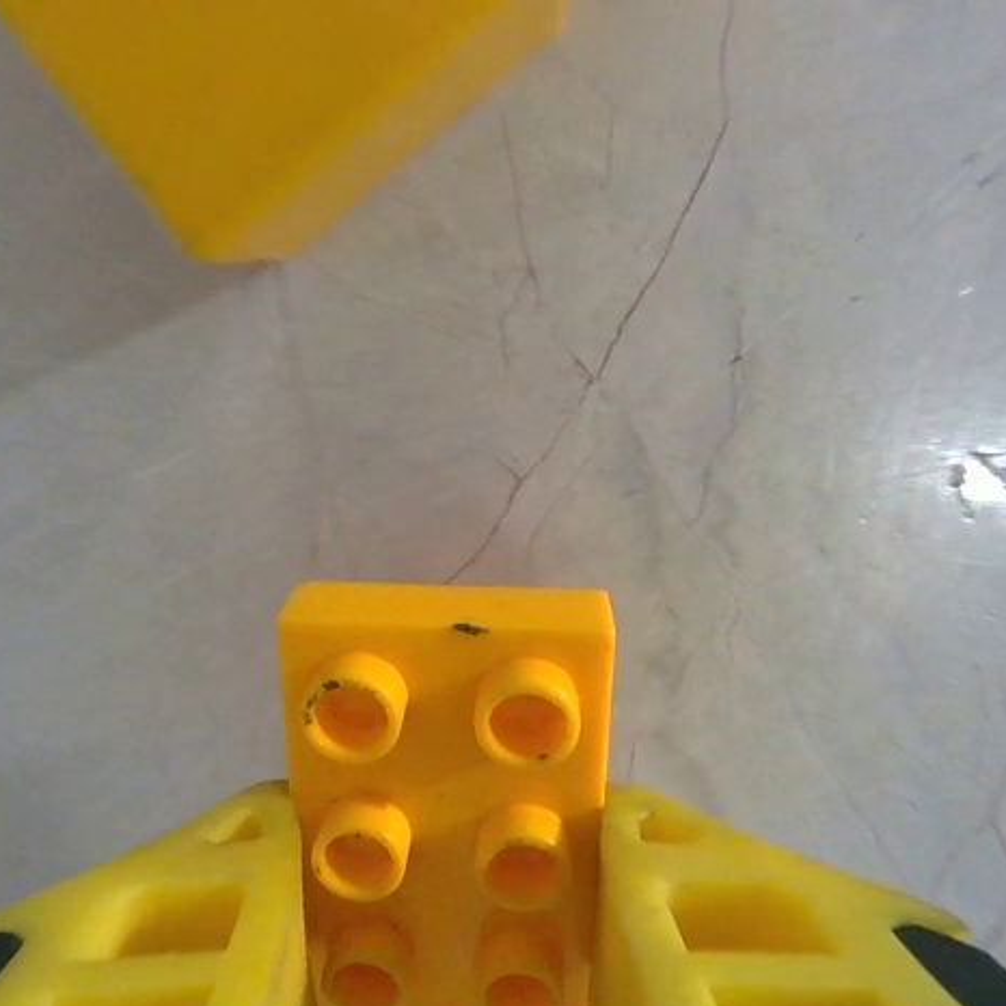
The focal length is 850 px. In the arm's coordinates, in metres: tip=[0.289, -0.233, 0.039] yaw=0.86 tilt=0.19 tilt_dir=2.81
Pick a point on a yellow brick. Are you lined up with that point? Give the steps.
Yellow brick: pixel (447, 711)
Where the gripper would land: (452, 841)
Offset right in the image ≈ 0.001 m
Offset up in the image ≈ 0.021 m
Image right, in the arm's axes = (cos(yaw), sin(yaw)) = (cos(0.86), sin(0.86)) = (0.652, 0.758)
Image up, in the arm's axes = (-sin(yaw), cos(yaw)) = (-0.758, 0.652)
Move = offset right × image right + offset up × image up = 0.001 × (0.652, 0.758) + 0.021 × (-0.758, 0.652) = (-0.015, 0.014) m
Target = tip + move = (0.289, -0.233) + (-0.015, 0.014) = (0.274, -0.219) m
Distance to move = √((-0.015)² + 0.014²) = 0.021 m
Lined up (within 0.02 m)? 0.021 ≥ 0.02, so no
